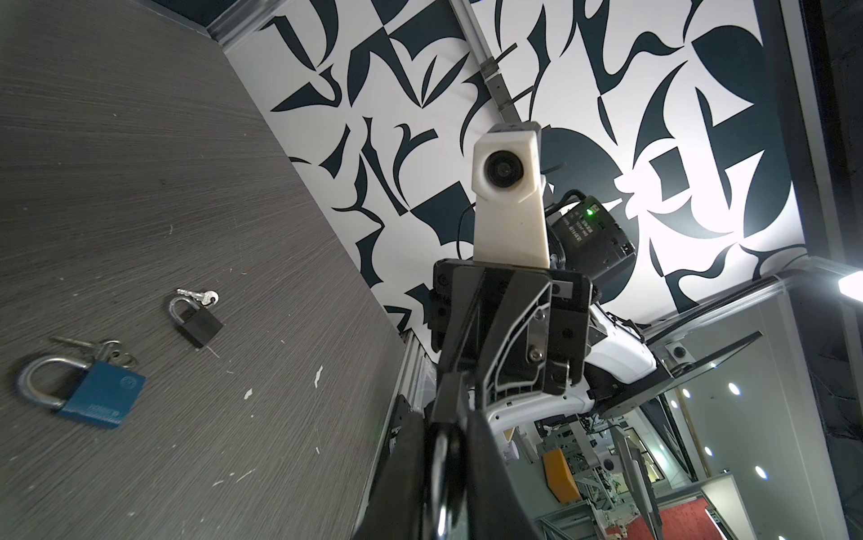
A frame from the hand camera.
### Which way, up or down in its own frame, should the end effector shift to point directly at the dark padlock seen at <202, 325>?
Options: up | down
down

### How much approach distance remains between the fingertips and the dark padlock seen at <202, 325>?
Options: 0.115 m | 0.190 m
0.190 m

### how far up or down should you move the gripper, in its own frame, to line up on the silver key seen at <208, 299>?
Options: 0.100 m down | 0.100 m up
0.100 m down

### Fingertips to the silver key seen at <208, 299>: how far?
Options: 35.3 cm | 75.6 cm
35.3 cm

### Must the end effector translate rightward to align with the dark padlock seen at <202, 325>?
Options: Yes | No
No

